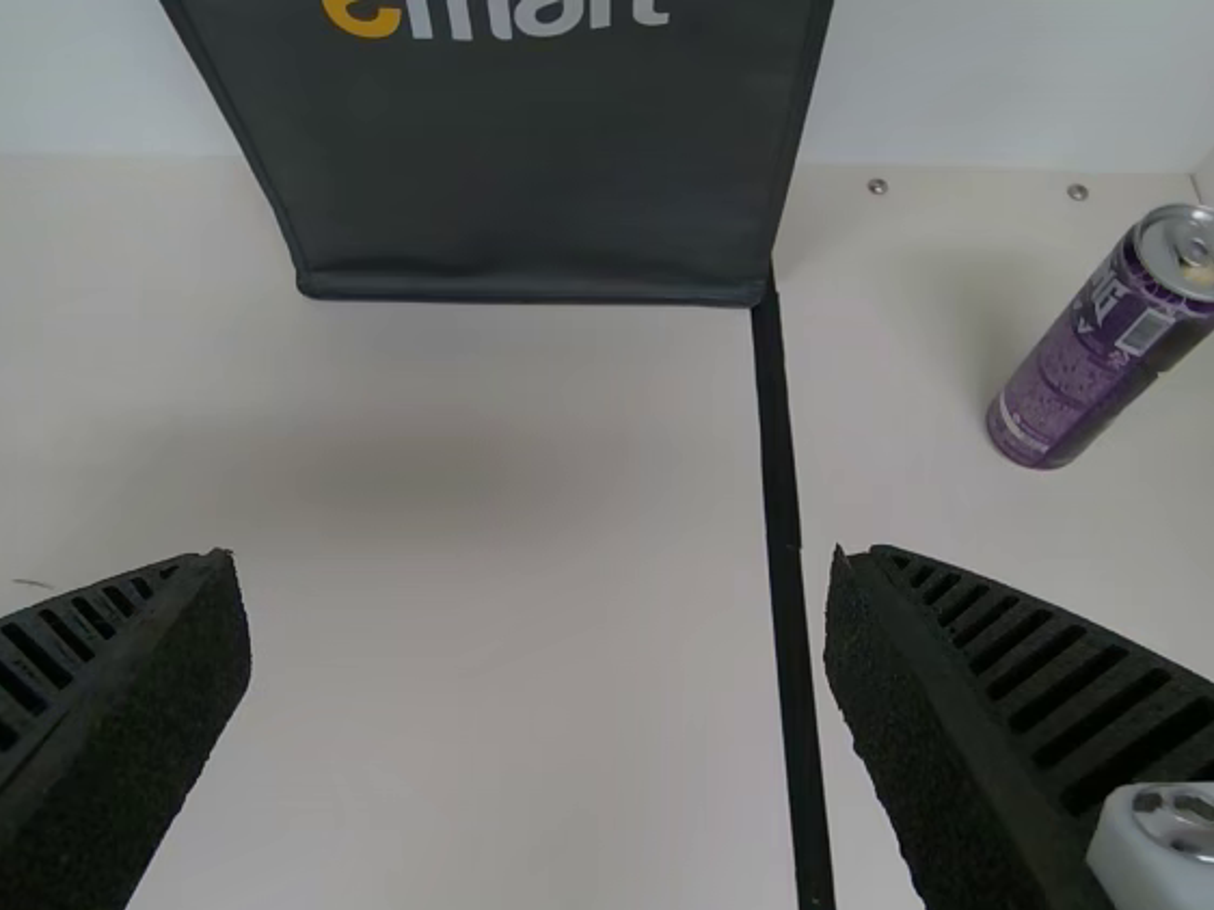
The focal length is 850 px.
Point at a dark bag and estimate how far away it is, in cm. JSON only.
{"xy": [450, 150], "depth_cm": 44.4}
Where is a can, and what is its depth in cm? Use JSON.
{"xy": [1184, 269], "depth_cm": 36.9}
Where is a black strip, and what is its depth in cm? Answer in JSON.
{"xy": [785, 519], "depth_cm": 47.9}
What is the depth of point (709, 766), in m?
0.42
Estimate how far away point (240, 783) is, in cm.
41.4
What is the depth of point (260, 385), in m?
0.51
